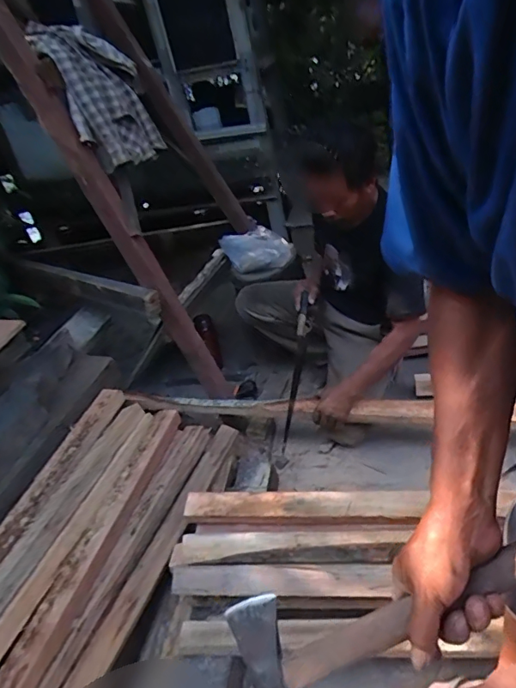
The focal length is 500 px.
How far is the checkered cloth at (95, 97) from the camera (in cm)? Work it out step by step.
Edge pixels: (63, 25), (137, 164)
Real size ≈ 41.0 cm
Apparent size = √((137 − 63)² + (164 − 25)²) = 157 px
Depth = focal length × real size ÷ apparent size = 500 × 41.0 ÷ 157 = 130.6 cm
